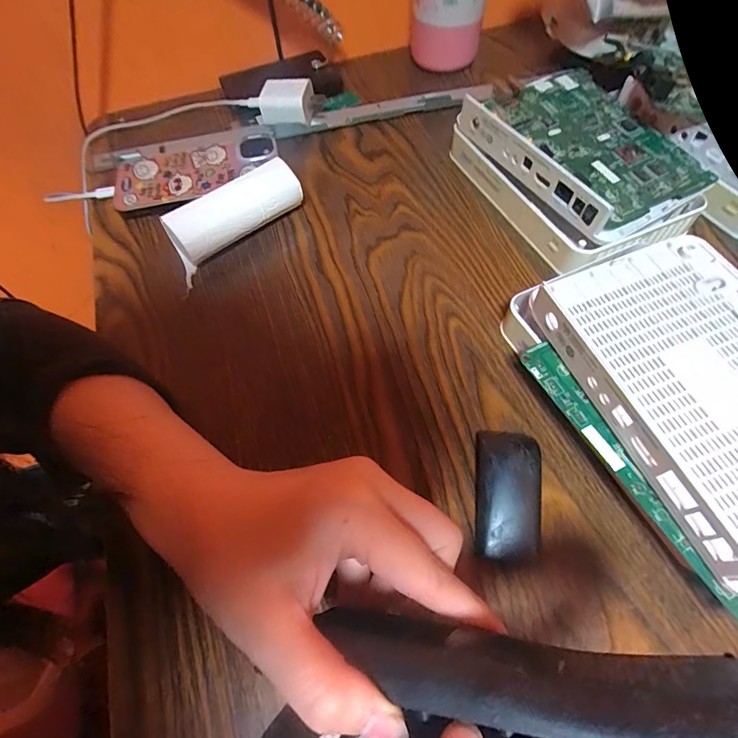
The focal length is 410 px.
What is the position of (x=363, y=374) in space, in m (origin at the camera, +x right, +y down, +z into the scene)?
(-0.004, 0.004, 0.272)

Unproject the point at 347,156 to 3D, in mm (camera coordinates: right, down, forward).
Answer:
(-20, -193, 375)

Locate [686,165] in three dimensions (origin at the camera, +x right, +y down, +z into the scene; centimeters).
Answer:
(23.2, -14.9, 30.2)

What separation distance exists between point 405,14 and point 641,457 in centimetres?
47.1

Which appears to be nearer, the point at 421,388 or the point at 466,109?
the point at 421,388

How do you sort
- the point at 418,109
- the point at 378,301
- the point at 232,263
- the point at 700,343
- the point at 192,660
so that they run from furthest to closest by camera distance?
the point at 418,109, the point at 232,263, the point at 378,301, the point at 700,343, the point at 192,660

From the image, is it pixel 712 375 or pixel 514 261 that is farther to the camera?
pixel 514 261

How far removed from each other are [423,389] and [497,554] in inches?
4.01

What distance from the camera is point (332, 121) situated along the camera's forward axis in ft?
1.279

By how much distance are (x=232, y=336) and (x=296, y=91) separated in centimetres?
23.1

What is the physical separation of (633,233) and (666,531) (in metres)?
0.199

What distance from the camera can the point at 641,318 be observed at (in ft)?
0.781

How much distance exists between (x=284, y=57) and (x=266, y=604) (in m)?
0.480

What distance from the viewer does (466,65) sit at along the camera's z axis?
1.401ft

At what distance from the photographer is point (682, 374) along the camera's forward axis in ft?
0.720

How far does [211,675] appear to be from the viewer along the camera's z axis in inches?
7.81

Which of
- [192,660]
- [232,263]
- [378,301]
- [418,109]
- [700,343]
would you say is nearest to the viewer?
[192,660]

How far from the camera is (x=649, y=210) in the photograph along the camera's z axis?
0.291 m

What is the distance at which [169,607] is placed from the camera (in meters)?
0.211

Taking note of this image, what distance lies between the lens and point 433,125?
38.8 centimetres

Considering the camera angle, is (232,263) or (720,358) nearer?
(720,358)

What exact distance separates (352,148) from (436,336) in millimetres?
213

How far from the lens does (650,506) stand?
19.8 centimetres
